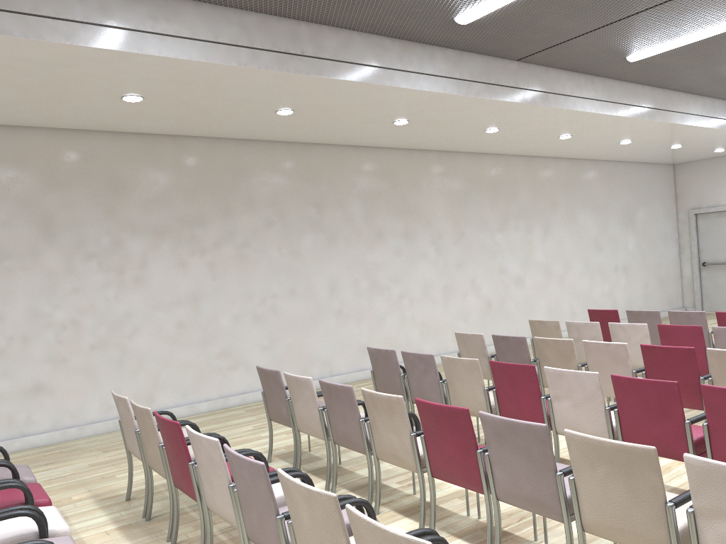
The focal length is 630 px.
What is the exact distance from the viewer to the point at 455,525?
159 inches

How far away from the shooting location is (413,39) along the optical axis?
21.3 feet

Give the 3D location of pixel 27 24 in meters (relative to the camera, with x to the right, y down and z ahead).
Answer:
(-2.39, -1.77, 4.47)

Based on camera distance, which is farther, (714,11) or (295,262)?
(295,262)

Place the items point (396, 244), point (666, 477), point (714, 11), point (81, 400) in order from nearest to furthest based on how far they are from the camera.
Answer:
1. point (666, 477)
2. point (714, 11)
3. point (81, 400)
4. point (396, 244)

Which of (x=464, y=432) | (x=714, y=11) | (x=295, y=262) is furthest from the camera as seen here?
(x=295, y=262)

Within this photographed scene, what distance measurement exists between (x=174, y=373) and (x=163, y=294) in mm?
991

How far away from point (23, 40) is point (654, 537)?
16.2ft

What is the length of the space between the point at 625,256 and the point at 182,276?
382 inches

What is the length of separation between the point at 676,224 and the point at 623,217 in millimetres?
2169

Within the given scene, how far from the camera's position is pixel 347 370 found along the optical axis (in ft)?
30.4

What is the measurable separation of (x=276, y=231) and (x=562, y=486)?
6226mm

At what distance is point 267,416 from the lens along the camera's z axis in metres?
5.68

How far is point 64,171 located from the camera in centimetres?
713

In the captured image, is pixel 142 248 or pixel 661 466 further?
pixel 142 248

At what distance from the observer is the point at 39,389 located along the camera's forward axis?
6.91 m

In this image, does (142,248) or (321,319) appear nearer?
(142,248)

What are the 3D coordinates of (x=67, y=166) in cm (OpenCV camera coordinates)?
(-336, -120, 714)

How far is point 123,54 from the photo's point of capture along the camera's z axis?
492 centimetres

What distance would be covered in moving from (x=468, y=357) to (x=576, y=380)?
2642 millimetres

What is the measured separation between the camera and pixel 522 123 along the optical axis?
28.6 feet

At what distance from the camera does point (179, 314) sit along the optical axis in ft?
25.7

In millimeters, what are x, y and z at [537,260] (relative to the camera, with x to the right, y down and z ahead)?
(3284, -231, 11816)
